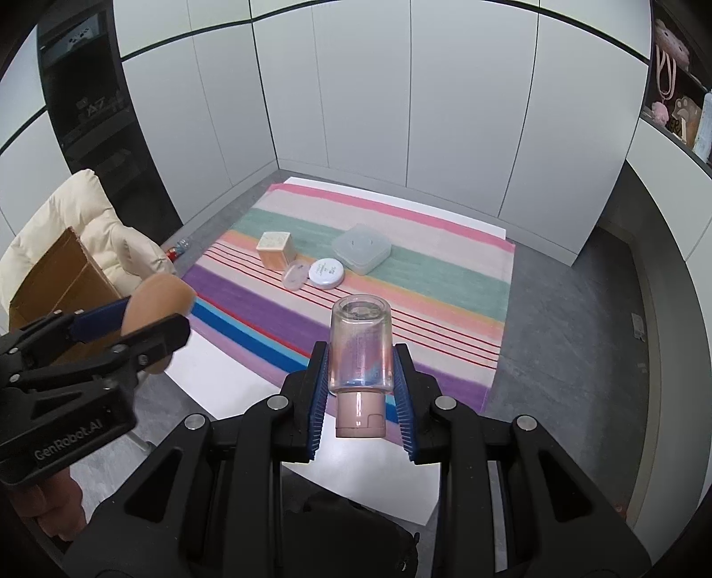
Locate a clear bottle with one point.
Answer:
(362, 344)

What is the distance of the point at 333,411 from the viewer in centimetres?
31.3

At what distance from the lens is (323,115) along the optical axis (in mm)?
1218

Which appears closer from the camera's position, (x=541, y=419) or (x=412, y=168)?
(x=541, y=419)

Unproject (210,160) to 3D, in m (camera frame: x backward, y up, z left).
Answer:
(-1.213, 0.638, 0.781)

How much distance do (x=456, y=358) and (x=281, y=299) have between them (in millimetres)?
281

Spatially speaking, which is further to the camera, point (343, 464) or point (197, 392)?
point (197, 392)

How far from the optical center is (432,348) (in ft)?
1.184

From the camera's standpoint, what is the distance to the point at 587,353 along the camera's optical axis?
29.61 inches

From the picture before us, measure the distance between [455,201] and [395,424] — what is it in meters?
1.134

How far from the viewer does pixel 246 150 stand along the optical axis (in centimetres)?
139.1

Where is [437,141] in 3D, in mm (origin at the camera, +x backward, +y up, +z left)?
(-1028, 591, -342)

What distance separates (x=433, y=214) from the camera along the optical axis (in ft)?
1.802

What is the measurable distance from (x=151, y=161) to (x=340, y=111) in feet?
3.105

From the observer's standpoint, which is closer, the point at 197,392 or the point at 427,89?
the point at 197,392

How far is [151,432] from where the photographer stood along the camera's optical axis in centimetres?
65.6

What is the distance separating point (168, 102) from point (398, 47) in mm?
1032

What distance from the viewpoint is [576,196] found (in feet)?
2.652
